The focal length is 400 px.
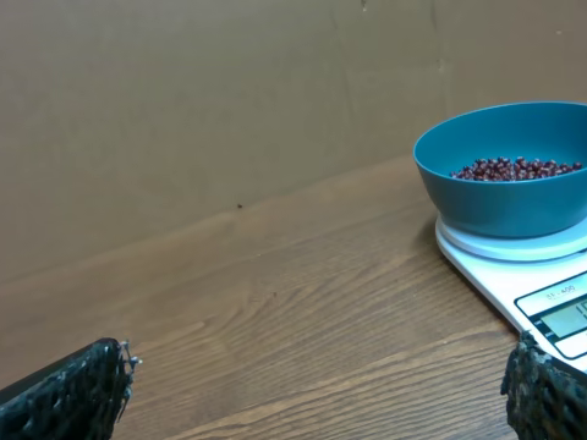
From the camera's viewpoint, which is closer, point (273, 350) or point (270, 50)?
point (273, 350)

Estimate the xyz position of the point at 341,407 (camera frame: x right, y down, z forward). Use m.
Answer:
(0.034, 0.130, 0.272)

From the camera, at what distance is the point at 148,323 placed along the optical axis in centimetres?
42.7

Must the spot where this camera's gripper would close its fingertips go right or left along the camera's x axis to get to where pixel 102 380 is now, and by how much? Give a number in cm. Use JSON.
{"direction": "left", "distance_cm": 4.7}

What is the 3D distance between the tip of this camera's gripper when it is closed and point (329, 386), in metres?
0.215

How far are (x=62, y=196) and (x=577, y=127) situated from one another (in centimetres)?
63.5

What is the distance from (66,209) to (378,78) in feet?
1.606

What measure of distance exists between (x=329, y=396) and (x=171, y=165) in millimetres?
417

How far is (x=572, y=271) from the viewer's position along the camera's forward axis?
11.11 inches

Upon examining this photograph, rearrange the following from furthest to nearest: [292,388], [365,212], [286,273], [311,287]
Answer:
[365,212] > [286,273] > [311,287] > [292,388]

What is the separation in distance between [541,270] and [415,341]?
0.111m

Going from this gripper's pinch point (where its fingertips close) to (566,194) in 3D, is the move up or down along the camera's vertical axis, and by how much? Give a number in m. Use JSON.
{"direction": "up", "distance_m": 0.052}

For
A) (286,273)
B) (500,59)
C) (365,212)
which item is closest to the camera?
(286,273)

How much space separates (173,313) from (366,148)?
36.9 centimetres

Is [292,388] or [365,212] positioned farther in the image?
[365,212]

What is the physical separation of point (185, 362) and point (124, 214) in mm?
321

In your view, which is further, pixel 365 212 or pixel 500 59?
pixel 500 59

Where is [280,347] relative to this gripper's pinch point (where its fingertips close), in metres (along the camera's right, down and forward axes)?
(-0.016, 0.074, 0.243)

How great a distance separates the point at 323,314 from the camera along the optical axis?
0.358m

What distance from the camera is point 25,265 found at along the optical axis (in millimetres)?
619

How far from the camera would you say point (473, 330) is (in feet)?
0.957

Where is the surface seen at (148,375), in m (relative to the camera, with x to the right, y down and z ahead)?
(-0.127, 0.138, 0.358)

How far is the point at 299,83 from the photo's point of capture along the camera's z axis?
56.1 cm

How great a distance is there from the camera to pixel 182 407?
1.032ft

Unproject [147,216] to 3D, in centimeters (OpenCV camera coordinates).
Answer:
(-21.9, -0.5, 61.3)

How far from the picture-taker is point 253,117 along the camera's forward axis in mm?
573

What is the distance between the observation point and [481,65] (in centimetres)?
58.3
